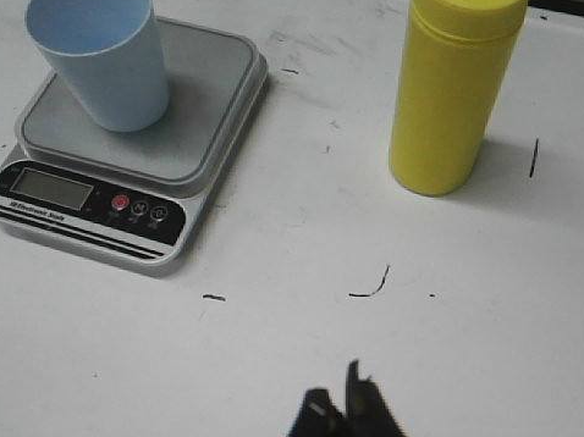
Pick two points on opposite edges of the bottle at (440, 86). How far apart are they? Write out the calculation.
True span ≈ 5.9 cm
Edges: (399, 80), (496, 94)
Apparent span = √((496 − 399)² + (94 − 80)²) = 98 px
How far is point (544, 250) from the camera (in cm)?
42.8
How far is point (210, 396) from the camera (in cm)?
37.8
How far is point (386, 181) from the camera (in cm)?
45.5
